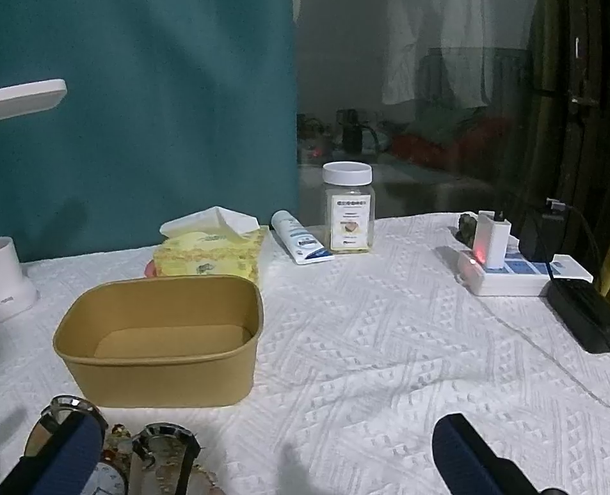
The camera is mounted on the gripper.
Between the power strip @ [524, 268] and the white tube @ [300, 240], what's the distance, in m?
They're about 0.295 m apart.

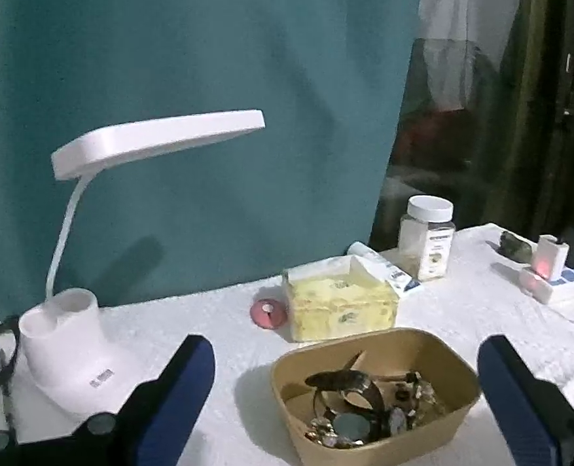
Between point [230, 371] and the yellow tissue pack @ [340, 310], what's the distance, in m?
They're about 0.132 m apart.

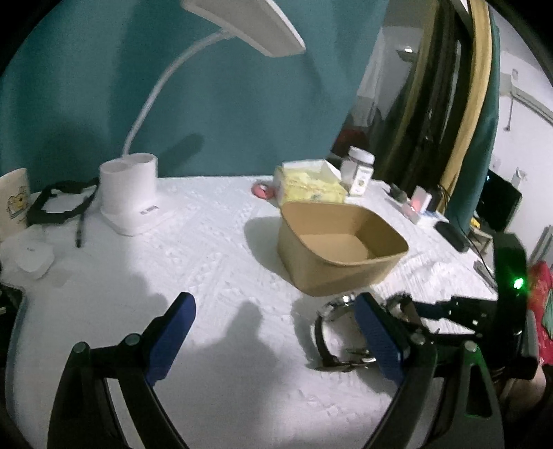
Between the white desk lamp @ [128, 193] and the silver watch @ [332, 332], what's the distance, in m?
They're about 0.289 m apart.

